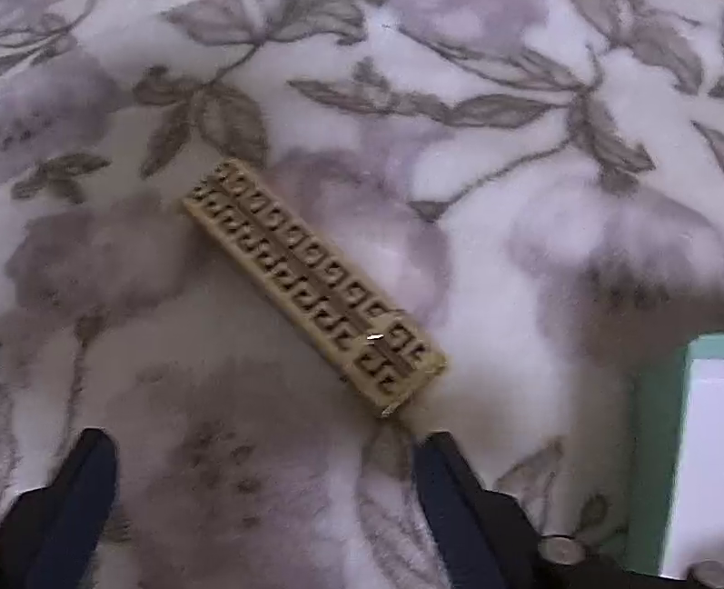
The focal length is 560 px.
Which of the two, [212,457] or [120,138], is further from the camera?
[120,138]

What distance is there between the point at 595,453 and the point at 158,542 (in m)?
0.11

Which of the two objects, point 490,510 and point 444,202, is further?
point 444,202

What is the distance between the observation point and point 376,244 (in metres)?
0.15

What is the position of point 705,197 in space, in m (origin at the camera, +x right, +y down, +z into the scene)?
(0.111, -0.030, 0.153)

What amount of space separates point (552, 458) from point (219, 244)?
10.1 cm

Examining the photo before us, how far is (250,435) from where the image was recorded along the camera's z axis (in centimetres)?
13.4

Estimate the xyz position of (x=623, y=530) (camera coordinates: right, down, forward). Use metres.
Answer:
(0.069, 0.059, 0.123)

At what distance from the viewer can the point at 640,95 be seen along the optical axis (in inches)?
6.57

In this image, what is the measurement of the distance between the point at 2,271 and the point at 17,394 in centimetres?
4.4

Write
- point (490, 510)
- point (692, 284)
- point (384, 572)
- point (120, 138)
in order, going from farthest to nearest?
1. point (120, 138)
2. point (692, 284)
3. point (384, 572)
4. point (490, 510)

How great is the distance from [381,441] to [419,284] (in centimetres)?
4.1

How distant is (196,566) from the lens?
0.12 m

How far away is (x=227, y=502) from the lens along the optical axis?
12.8cm

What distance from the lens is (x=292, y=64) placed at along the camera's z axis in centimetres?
17.4

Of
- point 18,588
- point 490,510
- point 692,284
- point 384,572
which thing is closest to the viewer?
point 18,588

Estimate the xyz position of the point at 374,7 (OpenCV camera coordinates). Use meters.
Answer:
(0.008, -0.100, 0.178)

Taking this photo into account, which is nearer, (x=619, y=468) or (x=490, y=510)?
(x=490, y=510)

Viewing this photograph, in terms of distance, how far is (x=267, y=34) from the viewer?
0.586ft

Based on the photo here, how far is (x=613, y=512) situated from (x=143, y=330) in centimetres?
13.4

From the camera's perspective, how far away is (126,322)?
14.6 centimetres

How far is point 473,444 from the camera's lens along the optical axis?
0.13m

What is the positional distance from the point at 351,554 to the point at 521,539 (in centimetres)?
5.5
